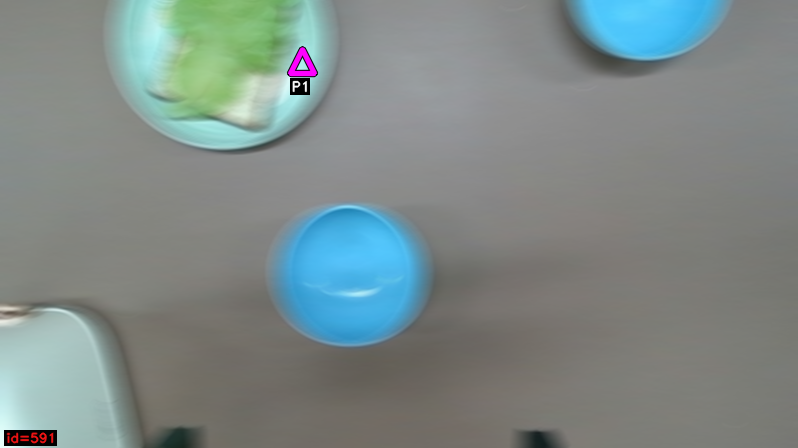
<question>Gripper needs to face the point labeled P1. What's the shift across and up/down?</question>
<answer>82 millimetres left, 196 millimetres up.</answer>
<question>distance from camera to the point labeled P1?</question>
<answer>534 millimetres.</answer>
